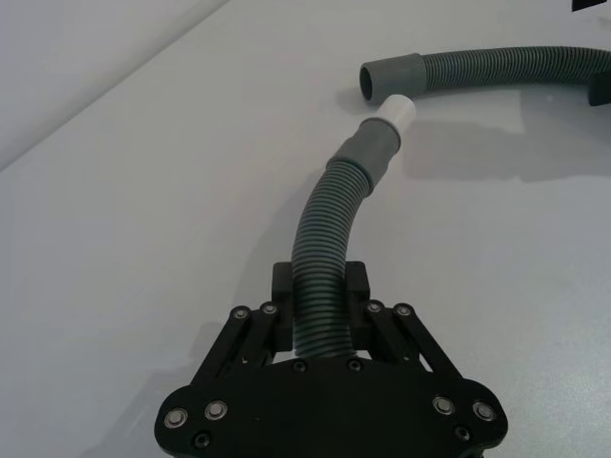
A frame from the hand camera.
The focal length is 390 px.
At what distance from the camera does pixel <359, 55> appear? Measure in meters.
0.318 m
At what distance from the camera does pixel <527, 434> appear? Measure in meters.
0.164 m
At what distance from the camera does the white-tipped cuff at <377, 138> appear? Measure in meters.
0.196 m
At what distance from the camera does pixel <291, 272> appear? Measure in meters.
0.163 m
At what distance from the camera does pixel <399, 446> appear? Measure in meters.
0.089 m
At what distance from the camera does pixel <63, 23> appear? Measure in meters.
0.280 m
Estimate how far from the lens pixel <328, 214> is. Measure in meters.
0.174 m
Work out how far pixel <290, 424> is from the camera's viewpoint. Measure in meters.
0.094 m
